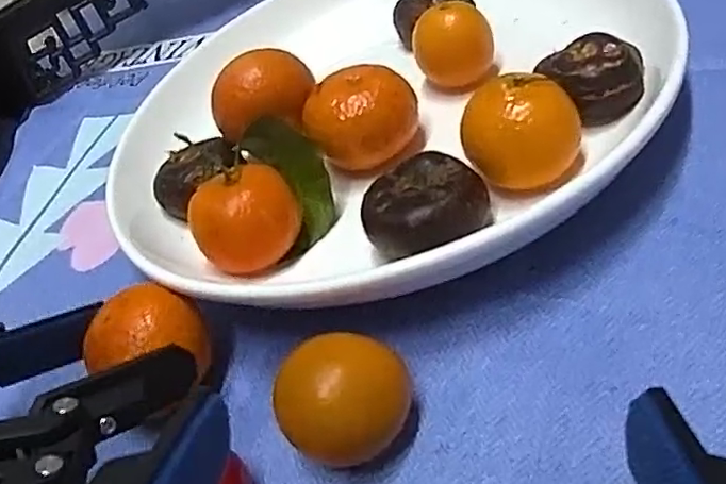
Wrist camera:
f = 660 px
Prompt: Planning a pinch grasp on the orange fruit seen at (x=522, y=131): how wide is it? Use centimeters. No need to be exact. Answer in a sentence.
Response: The span of the orange fruit seen at (x=522, y=131) from edge to edge is 4 centimeters.

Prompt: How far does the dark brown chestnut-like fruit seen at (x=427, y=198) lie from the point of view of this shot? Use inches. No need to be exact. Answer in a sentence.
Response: From where the picture was taken, the dark brown chestnut-like fruit seen at (x=427, y=198) is about 8 inches away.

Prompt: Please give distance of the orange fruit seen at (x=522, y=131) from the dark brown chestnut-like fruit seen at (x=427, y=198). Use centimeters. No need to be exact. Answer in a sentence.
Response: Measured in 3D, the distance from the orange fruit seen at (x=522, y=131) to the dark brown chestnut-like fruit seen at (x=427, y=198) is 4 centimeters.

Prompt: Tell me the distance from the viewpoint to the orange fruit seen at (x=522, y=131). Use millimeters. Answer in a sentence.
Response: Along the camera's viewing axis, the orange fruit seen at (x=522, y=131) is 206 millimeters out.

